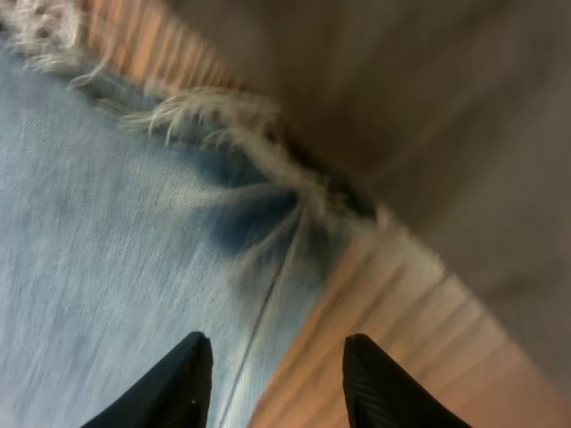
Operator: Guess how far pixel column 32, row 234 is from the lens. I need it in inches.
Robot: Approx. 4.9 in.
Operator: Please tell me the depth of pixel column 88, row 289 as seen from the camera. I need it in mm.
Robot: Approx. 133 mm.
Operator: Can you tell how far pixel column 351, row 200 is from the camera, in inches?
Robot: Approx. 4.0 in.
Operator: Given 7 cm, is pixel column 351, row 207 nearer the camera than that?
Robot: No.
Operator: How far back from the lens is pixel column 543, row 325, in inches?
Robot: Approx. 4.3 in.
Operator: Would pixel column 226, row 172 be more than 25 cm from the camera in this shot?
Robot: No.
